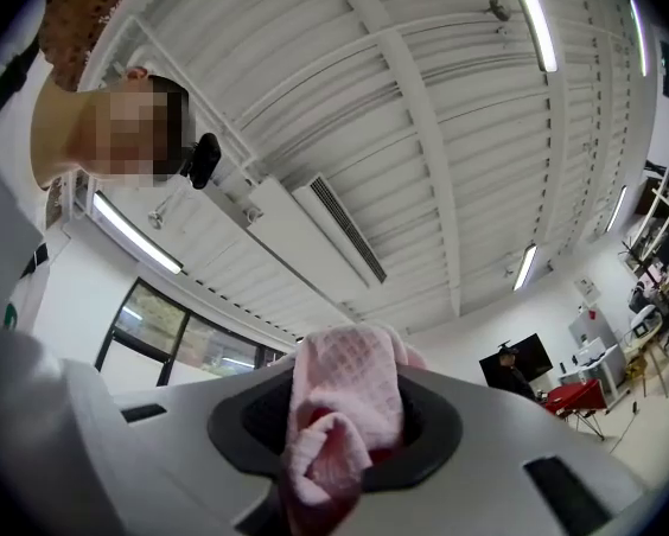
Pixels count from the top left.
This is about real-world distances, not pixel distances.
The direct distance between the spot at (286, 287) and the spot at (485, 233) works out to 9.6 feet.
The direct distance between the spot at (383, 146) and the spot at (352, 267) works out to 3.9 feet.
The direct distance between the spot at (253, 227) and the spot at (447, 176) works out to 5.6 feet.
Along the optical axis, the spot at (241, 266) is offset behind the spot at (447, 176) by 3.1 feet.
Comparing the spot at (383, 146) with the spot at (286, 287), the object at greater depth is the spot at (286, 287).
